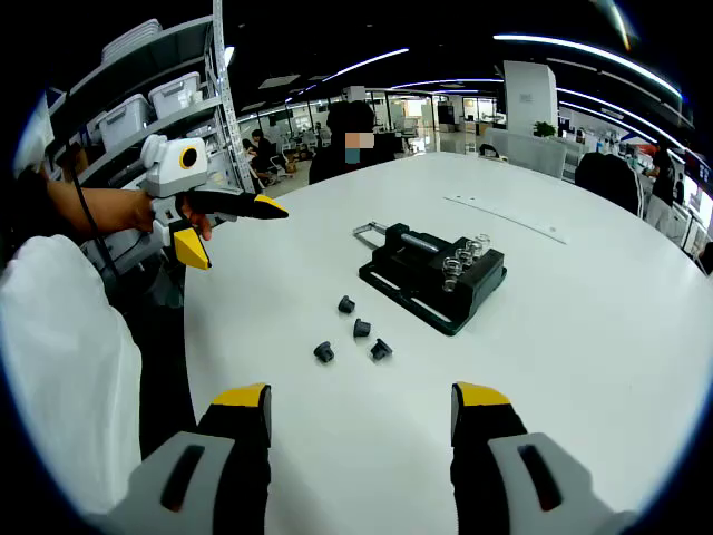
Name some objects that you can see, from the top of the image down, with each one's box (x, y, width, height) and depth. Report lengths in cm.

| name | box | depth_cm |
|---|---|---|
| thin white strip | [443, 195, 125, 50] | 33.2 |
| black rubber stopper | [338, 295, 17, 19] | 25.5 |
| black rubber stopper | [353, 318, 18, 20] | 22.5 |
| black rubber stopper | [371, 339, 21, 22] | 20.2 |
| black rubber stopper | [314, 341, 20, 22] | 20.8 |

